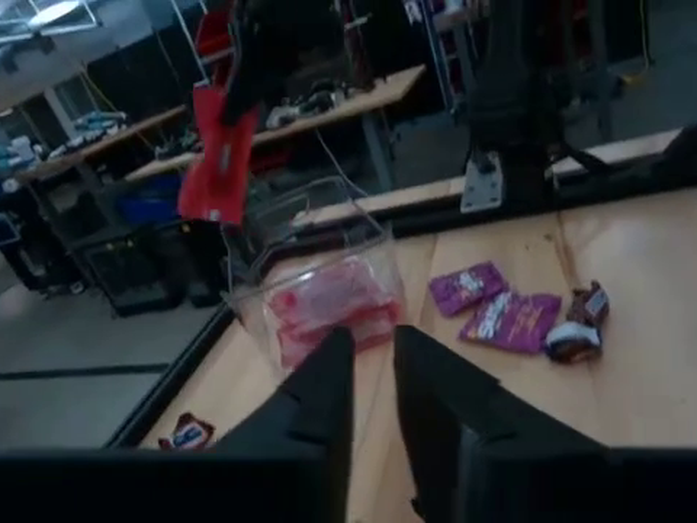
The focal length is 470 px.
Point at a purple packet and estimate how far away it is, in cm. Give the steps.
Pixel: (474, 284)
Endpoints: (436, 300), (497, 271)
Apparent size = √((497 - 436)² + (300 - 271)²) = 68 px
Physical size ≈ 6.8 cm
Depth = focal length × physical size / apparent size = 470 × 6.8 / 68 = 47.0 cm
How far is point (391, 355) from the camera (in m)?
0.43
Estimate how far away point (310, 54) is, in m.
0.34
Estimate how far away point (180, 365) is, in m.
0.52
